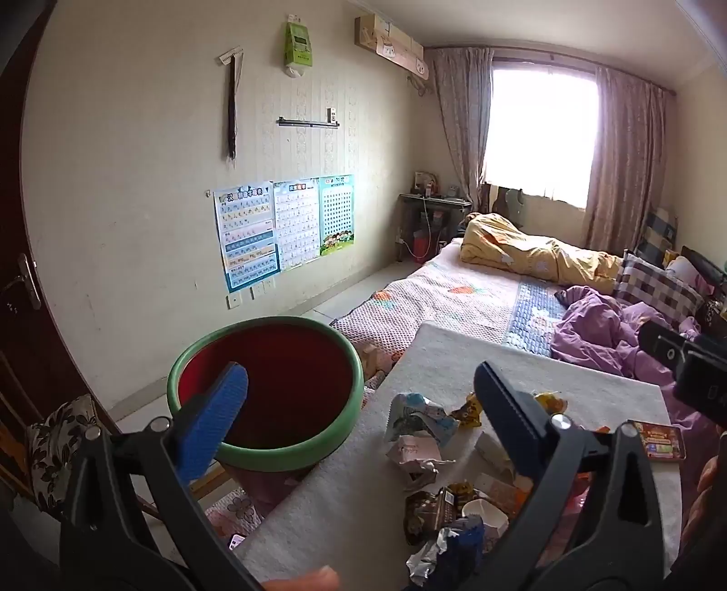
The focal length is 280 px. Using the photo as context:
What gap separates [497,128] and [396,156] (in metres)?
1.069

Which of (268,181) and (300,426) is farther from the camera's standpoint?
(268,181)

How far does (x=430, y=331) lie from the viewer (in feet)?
1.562

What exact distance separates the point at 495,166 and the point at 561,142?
2.479 ft

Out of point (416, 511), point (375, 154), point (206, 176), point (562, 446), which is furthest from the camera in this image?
point (375, 154)

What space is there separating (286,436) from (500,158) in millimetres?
2811

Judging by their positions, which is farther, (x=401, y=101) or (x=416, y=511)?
(x=401, y=101)

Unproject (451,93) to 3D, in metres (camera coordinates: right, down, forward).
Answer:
(0.901, -1.921, 2.198)

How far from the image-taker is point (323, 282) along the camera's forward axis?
2056mm

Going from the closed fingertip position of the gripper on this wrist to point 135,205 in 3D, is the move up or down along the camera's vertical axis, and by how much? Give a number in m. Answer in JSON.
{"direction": "up", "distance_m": 0.371}

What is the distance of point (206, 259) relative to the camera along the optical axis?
1226mm

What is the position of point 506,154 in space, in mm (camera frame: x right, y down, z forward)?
(1411, -1275, 2217)

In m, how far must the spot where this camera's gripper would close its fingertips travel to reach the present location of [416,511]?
0.172

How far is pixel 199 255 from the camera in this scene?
3.890 ft

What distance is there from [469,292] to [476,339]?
3.005 feet

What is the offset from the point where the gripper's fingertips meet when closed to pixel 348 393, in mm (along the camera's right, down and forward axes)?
(-16, 107, 217)

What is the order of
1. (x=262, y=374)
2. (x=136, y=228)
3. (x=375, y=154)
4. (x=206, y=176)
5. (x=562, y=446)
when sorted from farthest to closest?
(x=375, y=154) → (x=206, y=176) → (x=136, y=228) → (x=262, y=374) → (x=562, y=446)

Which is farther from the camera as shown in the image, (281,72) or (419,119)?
(419,119)

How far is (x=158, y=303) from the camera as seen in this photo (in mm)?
1050

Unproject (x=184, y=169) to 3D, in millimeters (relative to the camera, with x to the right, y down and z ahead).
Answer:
(-794, -521, 982)

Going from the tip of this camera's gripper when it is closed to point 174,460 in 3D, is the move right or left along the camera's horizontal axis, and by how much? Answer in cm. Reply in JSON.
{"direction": "left", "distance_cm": 5.2}

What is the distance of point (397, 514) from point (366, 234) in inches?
89.09

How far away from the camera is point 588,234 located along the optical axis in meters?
1.951

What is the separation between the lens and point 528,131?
1.997 m

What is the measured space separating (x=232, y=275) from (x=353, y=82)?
159.1 cm

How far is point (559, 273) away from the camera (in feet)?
4.508

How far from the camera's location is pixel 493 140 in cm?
223.6
